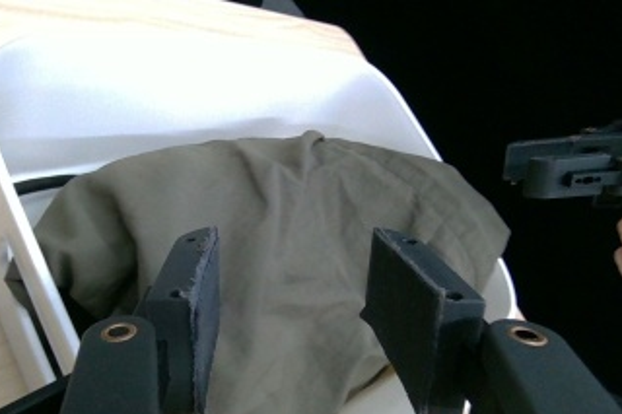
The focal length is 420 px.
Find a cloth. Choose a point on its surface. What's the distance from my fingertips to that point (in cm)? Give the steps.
Where the fingertips would meet: pixel (294, 261), depth ≈ 11.4 cm
Cloth: pixel (294, 195), depth ≈ 23.4 cm
Forward = object depth − fingertip depth = 23.4 − 11.4 = 12.0 cm
Right of the fingertips ≈ 1.0 cm
Down from the fingertips ≈ -2.9 cm
Straight-line distance = √(forward² + right² + down²) = √(12.0² + 1.0² + (-2.9)²) = 12.4 cm
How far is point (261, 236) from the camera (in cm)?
18.1
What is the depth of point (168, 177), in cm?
18.2
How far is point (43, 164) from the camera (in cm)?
20.0
